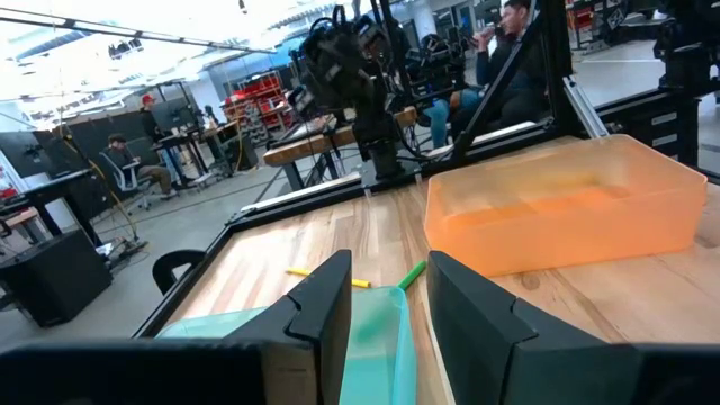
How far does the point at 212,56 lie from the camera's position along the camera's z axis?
4876mm

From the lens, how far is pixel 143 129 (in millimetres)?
5009

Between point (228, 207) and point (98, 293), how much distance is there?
1.512 metres

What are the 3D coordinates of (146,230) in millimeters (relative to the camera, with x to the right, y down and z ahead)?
(-2695, 308, 4522)

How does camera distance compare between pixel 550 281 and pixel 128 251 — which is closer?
pixel 550 281

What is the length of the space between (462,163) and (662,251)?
432 millimetres

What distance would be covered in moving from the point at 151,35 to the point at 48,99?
1456 mm

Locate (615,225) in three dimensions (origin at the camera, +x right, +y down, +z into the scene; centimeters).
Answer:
(23.8, 1.9, 33.9)

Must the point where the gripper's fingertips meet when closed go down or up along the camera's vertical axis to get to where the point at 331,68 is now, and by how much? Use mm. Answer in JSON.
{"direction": "up", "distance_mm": 233}

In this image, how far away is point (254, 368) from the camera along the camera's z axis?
35 millimetres

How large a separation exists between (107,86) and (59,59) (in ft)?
1.791

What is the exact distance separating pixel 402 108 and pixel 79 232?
380.8 cm

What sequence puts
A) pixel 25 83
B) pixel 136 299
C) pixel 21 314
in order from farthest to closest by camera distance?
pixel 25 83 > pixel 21 314 > pixel 136 299

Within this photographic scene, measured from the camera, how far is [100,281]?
338.3 cm

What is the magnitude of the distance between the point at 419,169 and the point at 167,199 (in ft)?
18.043

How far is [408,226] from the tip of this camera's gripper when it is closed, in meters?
0.455

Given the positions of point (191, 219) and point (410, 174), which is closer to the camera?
point (410, 174)

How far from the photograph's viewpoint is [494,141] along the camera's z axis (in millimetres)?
778

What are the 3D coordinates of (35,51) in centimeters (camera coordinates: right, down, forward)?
(-398.3, -187.9, 439.6)

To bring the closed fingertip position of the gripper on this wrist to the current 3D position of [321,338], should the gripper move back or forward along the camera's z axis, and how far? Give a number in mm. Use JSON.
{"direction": "back", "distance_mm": 49}

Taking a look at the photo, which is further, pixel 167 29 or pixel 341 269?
pixel 167 29

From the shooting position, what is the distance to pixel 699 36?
65.6 cm

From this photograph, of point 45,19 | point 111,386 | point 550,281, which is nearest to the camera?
point 111,386

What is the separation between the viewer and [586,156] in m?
0.496

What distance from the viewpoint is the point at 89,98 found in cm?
468.5

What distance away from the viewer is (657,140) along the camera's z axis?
722 millimetres

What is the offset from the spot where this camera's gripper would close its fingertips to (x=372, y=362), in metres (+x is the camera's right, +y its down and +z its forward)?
(-0.001, 0.124, 0.221)
